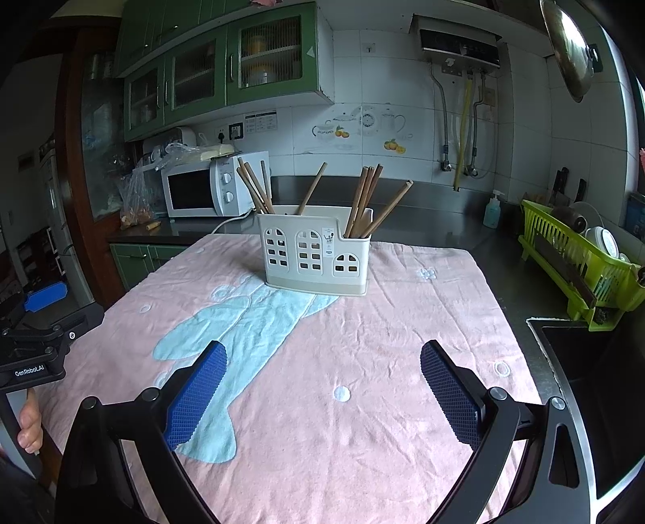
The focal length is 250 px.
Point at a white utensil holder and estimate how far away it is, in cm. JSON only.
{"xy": [307, 255], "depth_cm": 42.4}
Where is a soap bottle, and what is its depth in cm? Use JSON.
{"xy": [491, 217], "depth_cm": 85.7}
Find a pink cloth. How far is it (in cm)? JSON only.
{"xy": [381, 455], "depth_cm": 19.6}
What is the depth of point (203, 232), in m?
0.843
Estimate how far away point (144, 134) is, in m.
0.900
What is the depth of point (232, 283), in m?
0.489
